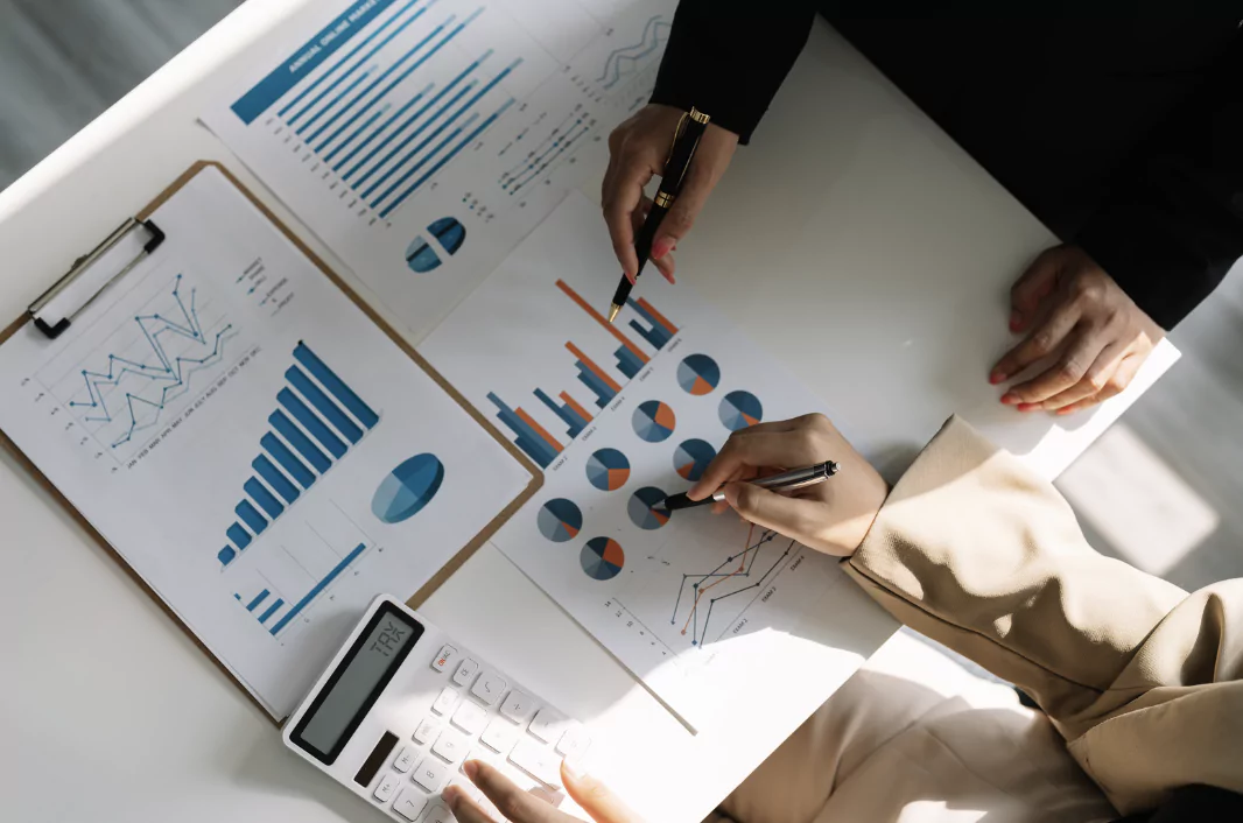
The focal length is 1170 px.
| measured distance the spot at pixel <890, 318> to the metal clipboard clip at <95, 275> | 49.5 centimeters. |
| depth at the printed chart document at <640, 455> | 72.3 centimeters. |
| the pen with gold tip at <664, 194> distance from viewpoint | 70.2 centimeters. |
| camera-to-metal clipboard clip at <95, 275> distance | 71.5 centimeters. |
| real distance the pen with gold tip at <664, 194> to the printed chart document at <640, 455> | 16.0 centimeters. |
